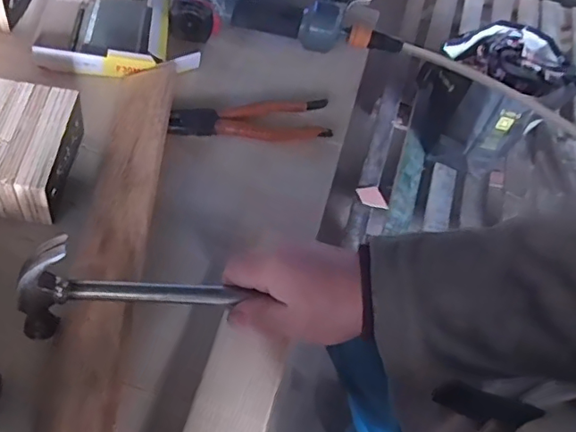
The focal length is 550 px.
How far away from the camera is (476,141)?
126.7 cm

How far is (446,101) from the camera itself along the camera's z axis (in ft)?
4.253

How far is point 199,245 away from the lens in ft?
1.697

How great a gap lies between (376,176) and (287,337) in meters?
0.888

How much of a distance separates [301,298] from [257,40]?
0.381 meters

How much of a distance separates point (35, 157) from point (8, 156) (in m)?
0.025

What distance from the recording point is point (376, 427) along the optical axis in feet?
2.752

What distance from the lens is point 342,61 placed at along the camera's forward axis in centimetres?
67.3

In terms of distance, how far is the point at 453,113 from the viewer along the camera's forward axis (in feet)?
4.320

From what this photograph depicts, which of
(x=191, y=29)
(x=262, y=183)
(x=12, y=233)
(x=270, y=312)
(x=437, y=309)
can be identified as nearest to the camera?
(x=437, y=309)

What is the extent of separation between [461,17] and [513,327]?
1.564 meters

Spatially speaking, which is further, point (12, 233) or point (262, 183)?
point (262, 183)

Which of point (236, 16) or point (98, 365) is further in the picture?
point (236, 16)

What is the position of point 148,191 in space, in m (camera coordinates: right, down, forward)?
(-0.127, -0.022, 0.491)

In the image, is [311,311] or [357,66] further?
[357,66]

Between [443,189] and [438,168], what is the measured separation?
65 mm

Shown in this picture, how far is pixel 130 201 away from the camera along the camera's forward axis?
1.603ft

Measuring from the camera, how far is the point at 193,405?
0.417 meters

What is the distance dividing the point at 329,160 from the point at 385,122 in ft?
2.670

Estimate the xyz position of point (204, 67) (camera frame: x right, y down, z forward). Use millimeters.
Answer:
(-98, -173, 639)

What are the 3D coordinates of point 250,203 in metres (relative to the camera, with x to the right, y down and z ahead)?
(-0.038, -0.012, 0.547)

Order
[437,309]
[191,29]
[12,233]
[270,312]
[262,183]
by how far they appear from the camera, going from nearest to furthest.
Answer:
[437,309] → [270,312] → [12,233] → [262,183] → [191,29]

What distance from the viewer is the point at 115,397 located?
1.293 ft
